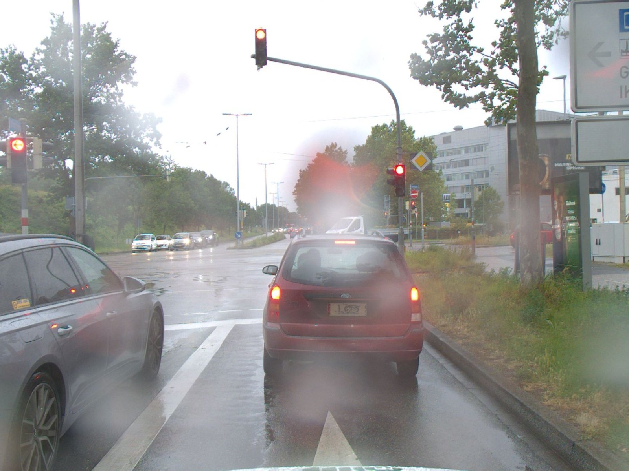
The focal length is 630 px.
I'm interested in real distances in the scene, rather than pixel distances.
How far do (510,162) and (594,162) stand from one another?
0.86 metres

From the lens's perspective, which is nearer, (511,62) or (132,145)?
(511,62)

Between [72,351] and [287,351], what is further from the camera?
[72,351]

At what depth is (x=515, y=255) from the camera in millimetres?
7090

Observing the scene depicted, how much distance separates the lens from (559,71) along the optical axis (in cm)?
684

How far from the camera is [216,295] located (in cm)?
612

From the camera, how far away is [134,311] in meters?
5.66

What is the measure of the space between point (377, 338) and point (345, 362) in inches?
14.5

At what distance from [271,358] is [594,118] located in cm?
416

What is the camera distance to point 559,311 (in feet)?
30.6

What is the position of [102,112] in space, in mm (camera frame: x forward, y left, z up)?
(60187, 20069, 11165)

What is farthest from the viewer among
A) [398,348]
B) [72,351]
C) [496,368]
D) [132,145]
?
[132,145]

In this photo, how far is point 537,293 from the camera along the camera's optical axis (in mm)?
8624

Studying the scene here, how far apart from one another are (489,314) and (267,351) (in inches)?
161

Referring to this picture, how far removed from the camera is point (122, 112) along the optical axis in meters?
62.3

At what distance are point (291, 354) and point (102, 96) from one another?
6441 cm

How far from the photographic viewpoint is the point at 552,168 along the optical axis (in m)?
6.97

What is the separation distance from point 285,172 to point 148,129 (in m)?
63.3

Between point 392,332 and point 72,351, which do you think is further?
point 72,351

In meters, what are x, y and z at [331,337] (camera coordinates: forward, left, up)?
(6.06, -0.16, -0.93)

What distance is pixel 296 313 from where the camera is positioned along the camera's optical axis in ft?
20.0

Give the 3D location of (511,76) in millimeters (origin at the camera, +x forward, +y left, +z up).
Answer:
(6958, -2166, 1669)

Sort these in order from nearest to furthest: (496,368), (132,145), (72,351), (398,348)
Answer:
(398,348) < (496,368) < (72,351) < (132,145)
